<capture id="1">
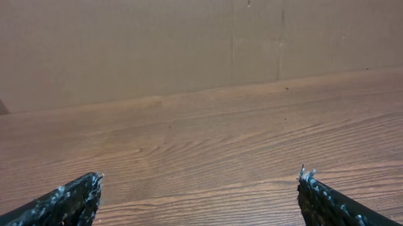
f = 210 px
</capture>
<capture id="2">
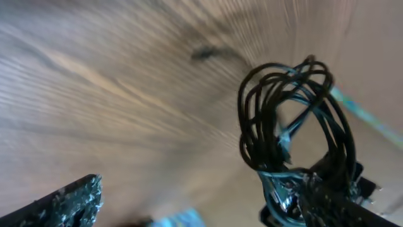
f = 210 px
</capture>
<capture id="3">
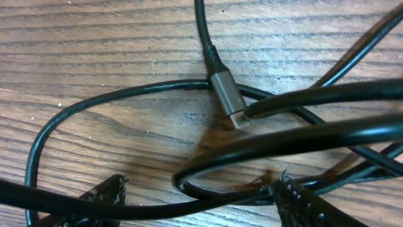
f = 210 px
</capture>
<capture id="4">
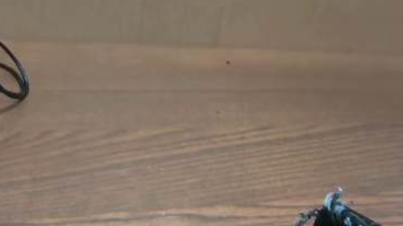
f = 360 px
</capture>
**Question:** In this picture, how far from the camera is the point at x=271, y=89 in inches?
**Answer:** 22.5

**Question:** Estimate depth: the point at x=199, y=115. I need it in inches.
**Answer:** 18.3

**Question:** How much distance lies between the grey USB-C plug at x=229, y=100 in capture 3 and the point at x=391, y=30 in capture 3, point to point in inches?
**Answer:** 3.5

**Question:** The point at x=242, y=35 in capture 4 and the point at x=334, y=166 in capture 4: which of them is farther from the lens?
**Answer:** point at x=242, y=35 in capture 4

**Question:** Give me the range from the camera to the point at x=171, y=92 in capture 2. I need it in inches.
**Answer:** 10.2

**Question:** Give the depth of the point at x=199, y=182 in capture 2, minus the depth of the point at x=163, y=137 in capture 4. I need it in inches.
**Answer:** 9.8

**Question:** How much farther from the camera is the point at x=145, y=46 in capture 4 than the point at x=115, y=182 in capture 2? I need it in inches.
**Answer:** 11.0

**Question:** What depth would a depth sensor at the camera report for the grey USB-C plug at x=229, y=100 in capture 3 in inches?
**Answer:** 3.9

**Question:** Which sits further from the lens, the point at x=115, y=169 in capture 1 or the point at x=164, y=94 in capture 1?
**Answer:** point at x=164, y=94 in capture 1

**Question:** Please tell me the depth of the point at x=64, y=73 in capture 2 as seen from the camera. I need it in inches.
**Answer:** 6.4

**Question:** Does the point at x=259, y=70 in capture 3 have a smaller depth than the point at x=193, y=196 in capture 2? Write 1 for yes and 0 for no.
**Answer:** 1

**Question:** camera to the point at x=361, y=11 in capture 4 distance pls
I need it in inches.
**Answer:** 29.8

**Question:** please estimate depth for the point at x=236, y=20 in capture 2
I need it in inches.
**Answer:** 9.4

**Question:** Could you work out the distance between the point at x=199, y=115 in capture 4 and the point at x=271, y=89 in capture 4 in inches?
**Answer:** 6.2

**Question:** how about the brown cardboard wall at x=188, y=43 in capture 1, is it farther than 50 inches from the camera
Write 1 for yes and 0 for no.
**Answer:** 0

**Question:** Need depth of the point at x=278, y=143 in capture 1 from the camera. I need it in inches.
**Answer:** 14.9

